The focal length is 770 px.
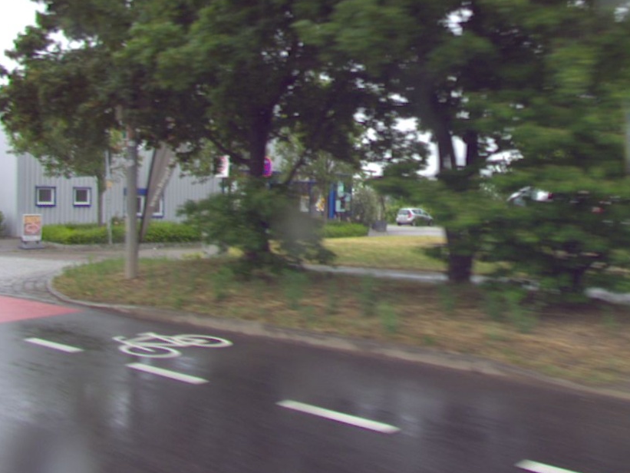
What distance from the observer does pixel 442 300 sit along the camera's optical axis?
8.85 metres

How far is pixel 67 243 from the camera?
89.6ft

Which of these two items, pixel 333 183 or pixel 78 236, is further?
pixel 333 183

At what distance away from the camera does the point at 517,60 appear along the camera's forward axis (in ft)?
25.8

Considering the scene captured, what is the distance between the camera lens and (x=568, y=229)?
7124 millimetres

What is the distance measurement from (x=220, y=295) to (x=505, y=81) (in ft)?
14.4

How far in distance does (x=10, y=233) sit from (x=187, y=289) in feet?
79.8

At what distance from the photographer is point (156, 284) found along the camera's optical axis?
1142 cm

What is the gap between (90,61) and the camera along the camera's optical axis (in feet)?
39.3

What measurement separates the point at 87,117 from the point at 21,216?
21.6 metres

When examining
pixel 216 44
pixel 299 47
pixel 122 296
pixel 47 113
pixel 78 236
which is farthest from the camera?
pixel 78 236

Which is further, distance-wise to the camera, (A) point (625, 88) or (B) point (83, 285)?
(B) point (83, 285)

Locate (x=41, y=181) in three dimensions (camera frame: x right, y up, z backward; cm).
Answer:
(-1120, 225, -3266)

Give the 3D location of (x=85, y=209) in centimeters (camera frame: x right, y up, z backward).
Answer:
(-980, 118, -3392)

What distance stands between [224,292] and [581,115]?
4950 mm

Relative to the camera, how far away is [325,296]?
9.75 metres

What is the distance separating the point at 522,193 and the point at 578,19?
1.74 metres

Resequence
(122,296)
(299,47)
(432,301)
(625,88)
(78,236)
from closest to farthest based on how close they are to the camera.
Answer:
(625,88) < (432,301) < (122,296) < (299,47) < (78,236)

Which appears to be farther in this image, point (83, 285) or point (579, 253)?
point (83, 285)

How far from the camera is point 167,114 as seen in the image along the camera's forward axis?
37.4 ft

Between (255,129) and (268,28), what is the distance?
21.2 feet

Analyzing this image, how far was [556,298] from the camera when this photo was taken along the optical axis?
8368 mm

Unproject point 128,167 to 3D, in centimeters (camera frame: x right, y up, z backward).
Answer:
(-287, 106, -1217)
